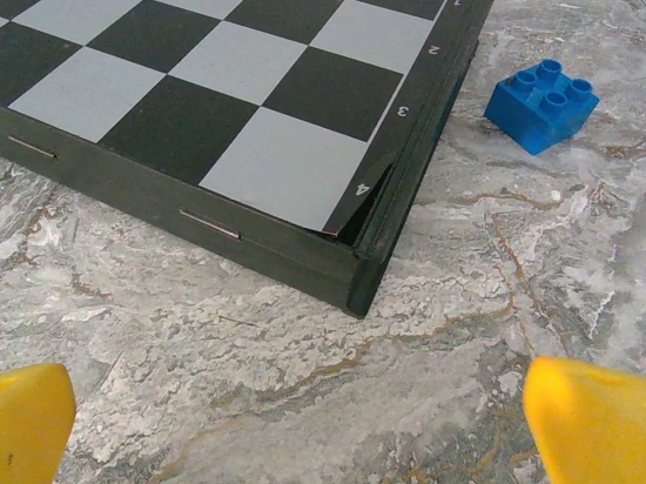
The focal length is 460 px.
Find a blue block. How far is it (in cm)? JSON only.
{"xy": [540, 103], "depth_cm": 19.8}
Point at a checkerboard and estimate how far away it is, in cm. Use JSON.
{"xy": [189, 58], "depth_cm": 17.6}
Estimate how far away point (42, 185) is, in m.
0.191
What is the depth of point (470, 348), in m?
0.153
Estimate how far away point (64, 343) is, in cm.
15.2
